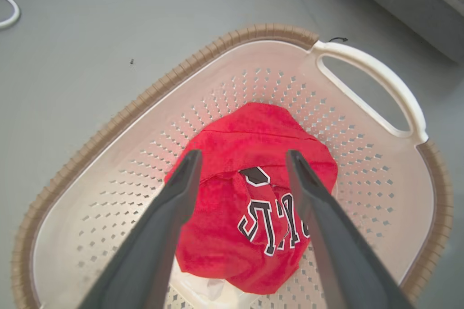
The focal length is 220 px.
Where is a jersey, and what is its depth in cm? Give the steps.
Location: (252, 138)
Opposite edges: (207, 278), (282, 107)
Apparent span = sqrt((282 - 207)**2 + (278 - 107)**2) = 187 px
Real span ~ 20.5 cm
Depth = focal length * real span / apparent span = 220 * 20.5 / 187 = 24.1 cm
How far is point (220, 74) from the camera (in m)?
0.203
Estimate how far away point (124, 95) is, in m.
0.325
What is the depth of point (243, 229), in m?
0.224
